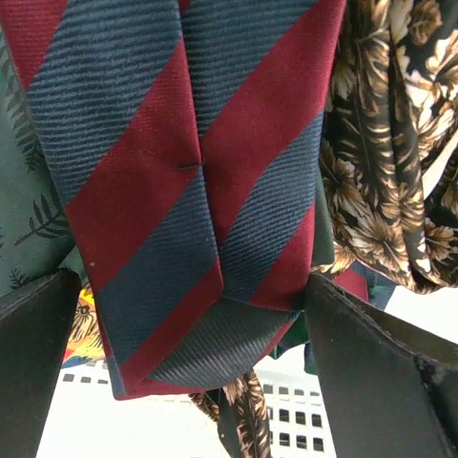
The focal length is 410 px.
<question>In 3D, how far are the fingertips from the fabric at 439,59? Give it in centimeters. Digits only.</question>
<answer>10.3</answer>
